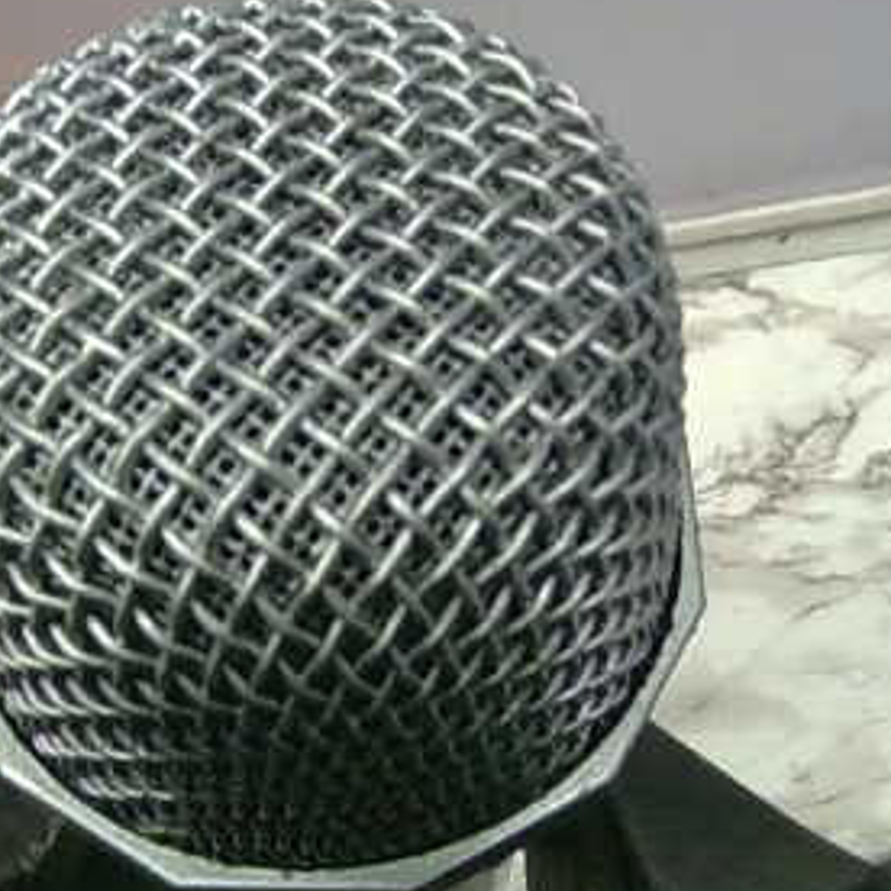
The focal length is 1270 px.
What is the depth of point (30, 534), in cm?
7.2
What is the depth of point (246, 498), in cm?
7.0
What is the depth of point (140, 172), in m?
0.08
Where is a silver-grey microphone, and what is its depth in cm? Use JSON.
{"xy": [288, 321], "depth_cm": 7.2}
